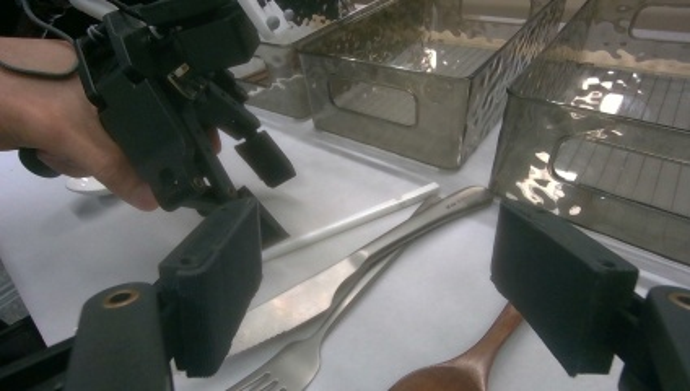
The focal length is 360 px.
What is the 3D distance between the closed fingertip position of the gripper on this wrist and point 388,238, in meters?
0.12

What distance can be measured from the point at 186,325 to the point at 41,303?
23.1 cm

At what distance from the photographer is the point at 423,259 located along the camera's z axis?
0.22 metres

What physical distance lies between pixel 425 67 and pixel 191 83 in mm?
318

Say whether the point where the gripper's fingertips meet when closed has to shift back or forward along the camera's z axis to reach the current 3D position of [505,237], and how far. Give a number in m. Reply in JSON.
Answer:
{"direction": "back", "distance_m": 0.020}

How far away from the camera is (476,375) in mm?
154

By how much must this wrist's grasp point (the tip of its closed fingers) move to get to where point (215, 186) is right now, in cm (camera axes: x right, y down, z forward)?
(-7.1, -1.1, 5.9)

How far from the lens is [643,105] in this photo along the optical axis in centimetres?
31.6

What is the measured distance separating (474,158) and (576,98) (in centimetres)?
14.4

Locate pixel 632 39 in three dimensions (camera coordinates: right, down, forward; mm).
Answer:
(286, -155, 350)

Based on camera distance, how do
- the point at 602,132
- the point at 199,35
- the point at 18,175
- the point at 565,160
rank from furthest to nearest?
1. the point at 18,175
2. the point at 565,160
3. the point at 602,132
4. the point at 199,35

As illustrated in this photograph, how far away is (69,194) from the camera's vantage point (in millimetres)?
311

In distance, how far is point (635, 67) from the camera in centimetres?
36.0

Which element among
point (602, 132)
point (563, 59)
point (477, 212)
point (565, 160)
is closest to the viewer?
point (602, 132)

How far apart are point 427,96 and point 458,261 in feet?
0.37

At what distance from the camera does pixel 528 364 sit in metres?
0.17

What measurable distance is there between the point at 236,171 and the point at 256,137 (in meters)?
0.08

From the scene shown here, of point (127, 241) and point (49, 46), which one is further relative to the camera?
point (127, 241)

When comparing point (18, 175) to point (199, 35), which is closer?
point (199, 35)

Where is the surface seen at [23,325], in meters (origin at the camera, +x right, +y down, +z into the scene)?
(-0.200, 0.081, 0.219)

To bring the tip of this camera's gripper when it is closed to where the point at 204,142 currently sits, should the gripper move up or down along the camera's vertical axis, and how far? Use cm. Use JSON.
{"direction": "up", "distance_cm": 3.3}

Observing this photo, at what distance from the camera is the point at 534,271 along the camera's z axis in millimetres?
82

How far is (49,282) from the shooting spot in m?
0.24

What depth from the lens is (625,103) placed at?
12.68 inches

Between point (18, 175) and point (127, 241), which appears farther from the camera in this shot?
point (18, 175)

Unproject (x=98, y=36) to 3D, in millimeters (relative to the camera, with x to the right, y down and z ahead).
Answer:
(-109, -70, 155)

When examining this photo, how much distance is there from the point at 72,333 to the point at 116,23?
6.95 inches
